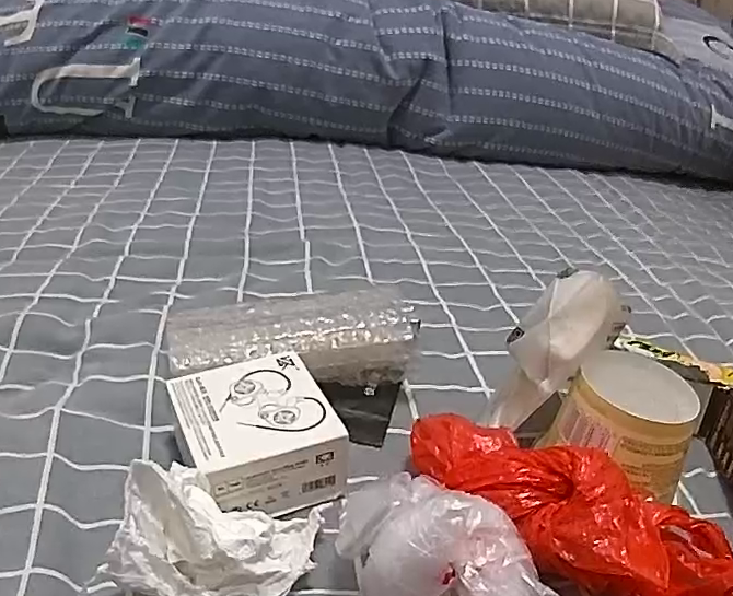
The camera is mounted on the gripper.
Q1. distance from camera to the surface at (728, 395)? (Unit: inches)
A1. Approx. 14.4 inches

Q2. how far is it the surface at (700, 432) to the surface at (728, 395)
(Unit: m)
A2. Approx. 0.036 metres

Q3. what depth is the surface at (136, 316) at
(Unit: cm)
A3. Approx. 43.2 centimetres

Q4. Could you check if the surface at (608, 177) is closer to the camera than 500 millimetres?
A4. Nope

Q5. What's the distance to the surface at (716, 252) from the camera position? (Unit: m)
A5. Approx. 0.749 metres

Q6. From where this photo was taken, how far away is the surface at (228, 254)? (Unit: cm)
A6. Approx. 54.6 centimetres

